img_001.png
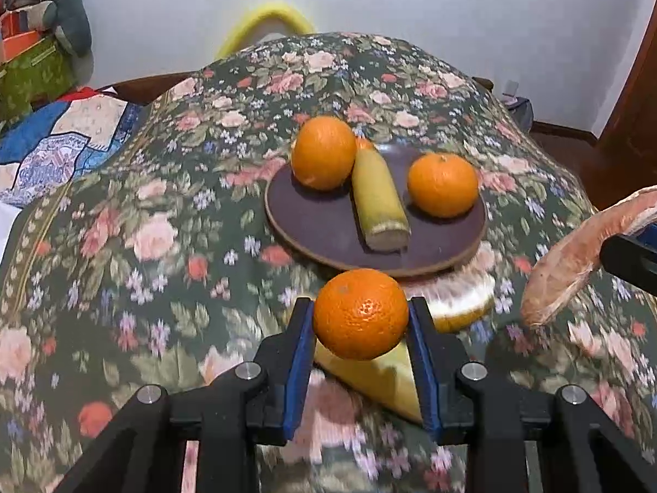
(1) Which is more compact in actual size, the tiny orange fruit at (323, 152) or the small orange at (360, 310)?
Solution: The small orange
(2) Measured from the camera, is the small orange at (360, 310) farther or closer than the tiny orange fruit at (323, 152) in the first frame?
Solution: Closer
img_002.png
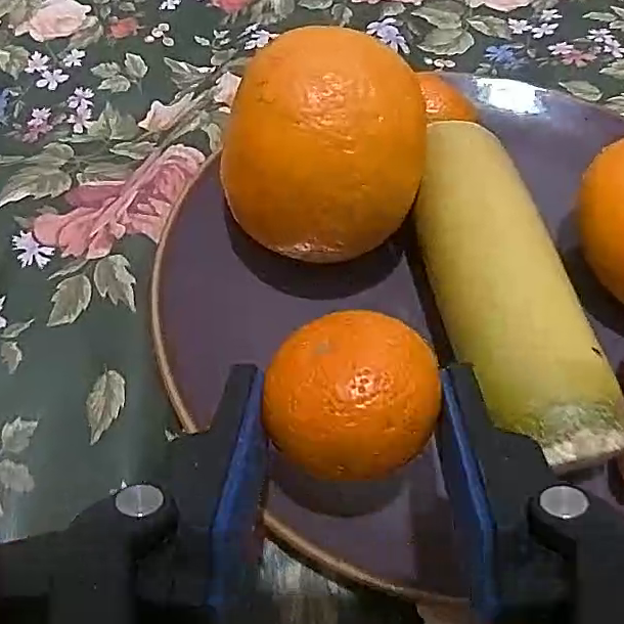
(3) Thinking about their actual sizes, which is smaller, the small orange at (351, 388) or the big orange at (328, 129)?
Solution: The small orange
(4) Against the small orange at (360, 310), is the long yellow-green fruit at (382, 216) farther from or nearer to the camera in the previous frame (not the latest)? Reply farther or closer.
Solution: Farther
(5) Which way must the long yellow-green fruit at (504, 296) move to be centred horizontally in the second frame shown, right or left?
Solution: Left
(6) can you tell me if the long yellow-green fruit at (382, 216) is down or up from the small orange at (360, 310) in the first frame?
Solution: Up
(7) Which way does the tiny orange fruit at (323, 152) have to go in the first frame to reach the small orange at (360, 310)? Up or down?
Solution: Down
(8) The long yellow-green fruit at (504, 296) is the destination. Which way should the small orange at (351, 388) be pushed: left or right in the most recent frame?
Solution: Right
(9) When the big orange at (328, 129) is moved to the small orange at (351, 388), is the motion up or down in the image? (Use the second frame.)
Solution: Down
